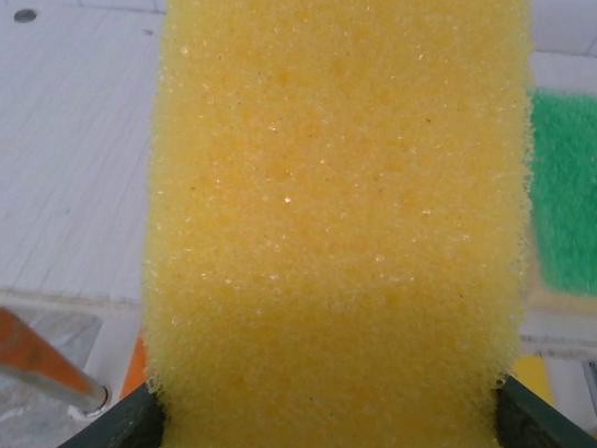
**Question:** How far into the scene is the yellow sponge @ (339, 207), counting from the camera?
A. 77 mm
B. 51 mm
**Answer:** A

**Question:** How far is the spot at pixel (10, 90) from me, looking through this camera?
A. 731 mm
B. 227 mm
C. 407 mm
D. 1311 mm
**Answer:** B

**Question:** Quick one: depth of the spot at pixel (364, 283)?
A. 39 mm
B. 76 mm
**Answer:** B

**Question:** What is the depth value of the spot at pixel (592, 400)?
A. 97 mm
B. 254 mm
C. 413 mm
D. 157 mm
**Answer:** C

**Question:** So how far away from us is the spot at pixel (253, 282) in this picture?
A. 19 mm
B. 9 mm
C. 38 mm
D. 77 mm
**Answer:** D

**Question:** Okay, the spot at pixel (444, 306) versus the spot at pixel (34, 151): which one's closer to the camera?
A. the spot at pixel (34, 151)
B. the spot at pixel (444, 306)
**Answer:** B

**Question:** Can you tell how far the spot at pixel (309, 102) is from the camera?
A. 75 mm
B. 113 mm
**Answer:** A

